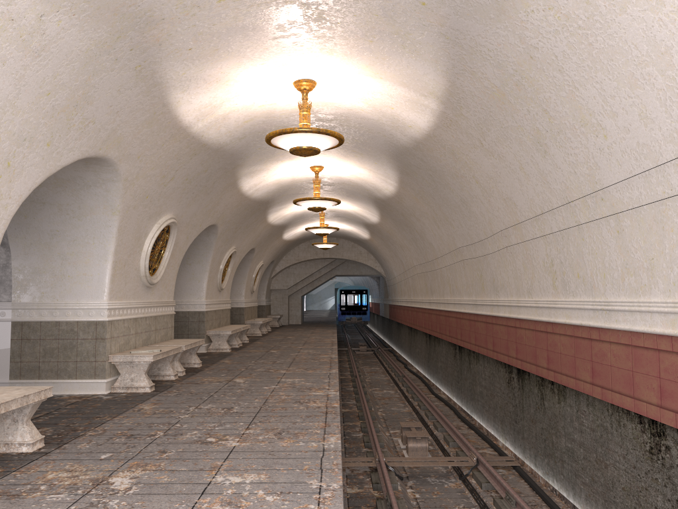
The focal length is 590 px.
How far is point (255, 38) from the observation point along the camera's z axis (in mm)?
6115

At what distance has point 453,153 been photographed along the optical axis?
8.06 m

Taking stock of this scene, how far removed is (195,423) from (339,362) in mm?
15085

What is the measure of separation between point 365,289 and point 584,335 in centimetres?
3414

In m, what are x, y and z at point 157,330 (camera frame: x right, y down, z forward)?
(-3.15, 1.31, 10.17)

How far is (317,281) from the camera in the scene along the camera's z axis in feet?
95.1

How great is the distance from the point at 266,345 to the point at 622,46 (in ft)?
42.9

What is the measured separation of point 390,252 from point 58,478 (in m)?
16.9

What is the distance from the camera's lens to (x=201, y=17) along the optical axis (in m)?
5.44

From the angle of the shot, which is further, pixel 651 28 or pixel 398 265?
pixel 398 265

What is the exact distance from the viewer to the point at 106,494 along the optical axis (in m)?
3.80

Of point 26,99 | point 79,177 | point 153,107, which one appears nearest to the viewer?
point 26,99

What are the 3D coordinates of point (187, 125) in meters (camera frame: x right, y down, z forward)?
(-1.96, -1.67, 7.62)

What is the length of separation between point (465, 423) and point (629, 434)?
553 centimetres

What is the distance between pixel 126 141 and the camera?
22.1ft

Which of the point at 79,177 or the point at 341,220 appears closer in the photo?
the point at 79,177

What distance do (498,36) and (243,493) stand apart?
406 cm

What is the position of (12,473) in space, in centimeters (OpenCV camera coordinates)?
(-238, 159, 427)

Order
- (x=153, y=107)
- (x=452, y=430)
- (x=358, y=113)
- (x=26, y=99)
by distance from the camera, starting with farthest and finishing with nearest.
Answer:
(x=452, y=430) > (x=358, y=113) > (x=153, y=107) > (x=26, y=99)

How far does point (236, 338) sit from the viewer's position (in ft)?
51.6

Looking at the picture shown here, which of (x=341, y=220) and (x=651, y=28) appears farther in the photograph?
(x=341, y=220)

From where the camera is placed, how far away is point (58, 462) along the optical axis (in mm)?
4546

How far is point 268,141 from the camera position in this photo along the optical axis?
7406 millimetres
